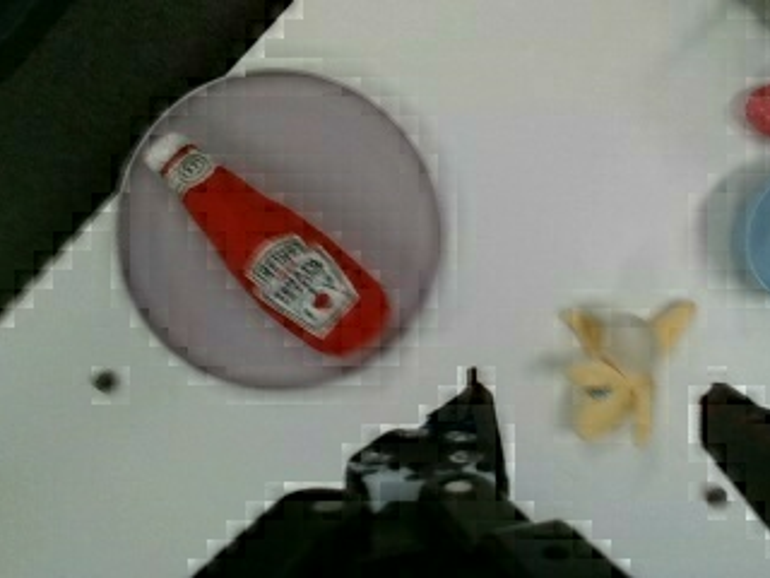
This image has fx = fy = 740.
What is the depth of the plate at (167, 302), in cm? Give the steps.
Actual size ≈ 24.3 cm
Edges: (119, 228), (441, 228)
Size in the image = 441 - 119 = 322 px
Depth = focal length × actual size / size in the image = 740 × 24.3 / 322 = 55.8 cm
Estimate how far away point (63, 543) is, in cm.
56.7
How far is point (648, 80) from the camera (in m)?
0.59
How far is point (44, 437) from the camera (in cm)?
56.6
